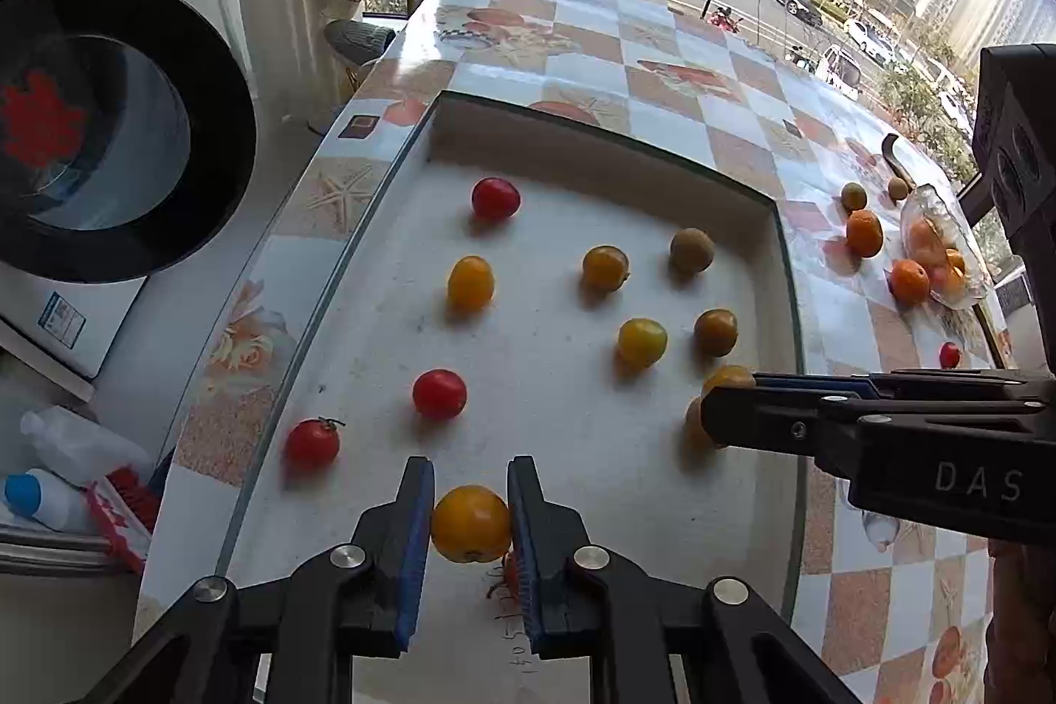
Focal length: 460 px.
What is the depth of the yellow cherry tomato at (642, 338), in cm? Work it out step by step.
Actual size ≈ 2.2 cm
Edges: (637, 369), (646, 318)
Size in the image = √((646 - 637)² + (369 - 318)²) = 52 px
Distance from the camera = focal length · actual size / size in the image = 460 · 2.2 / 52 = 19.5 cm
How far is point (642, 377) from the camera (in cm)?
19.6
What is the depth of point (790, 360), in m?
0.180
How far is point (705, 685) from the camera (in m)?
0.053
